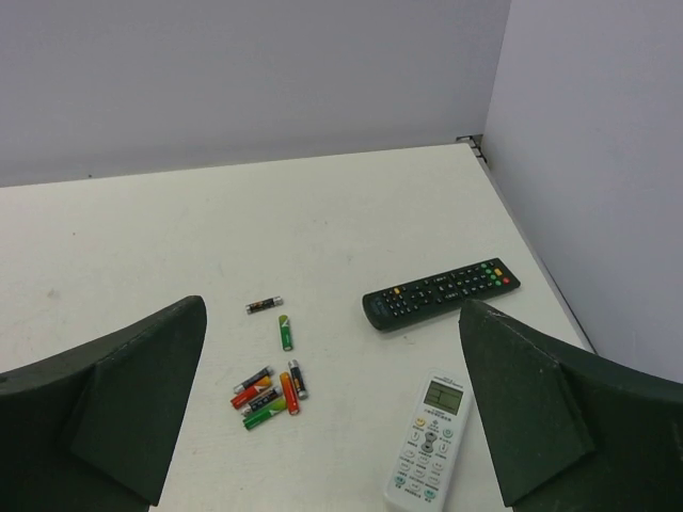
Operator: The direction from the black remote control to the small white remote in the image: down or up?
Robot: Down
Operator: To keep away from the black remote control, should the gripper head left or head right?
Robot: Left
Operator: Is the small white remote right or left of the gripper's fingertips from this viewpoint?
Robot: Right
